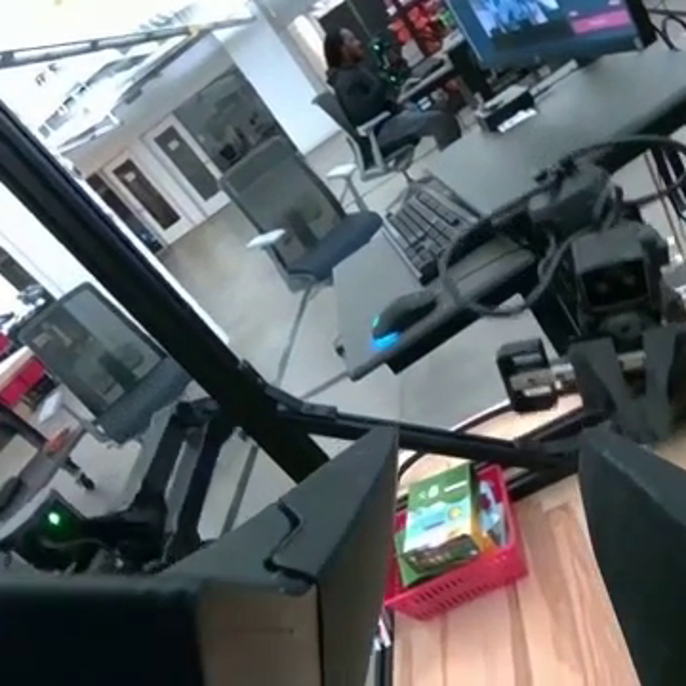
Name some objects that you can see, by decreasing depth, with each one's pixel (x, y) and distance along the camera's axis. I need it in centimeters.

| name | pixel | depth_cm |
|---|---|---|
| black office chair | [374, 161] | 366.7 |
| gray desk | [446, 71] | 336.8 |
| black office chair | [298, 220] | 329.3 |
| black keyboard | [429, 216] | 129.9 |
| black computer mouse | [406, 309] | 100.9 |
| red plastic basket | [496, 568] | 58.2 |
| green yellow box | [444, 528] | 57.8 |

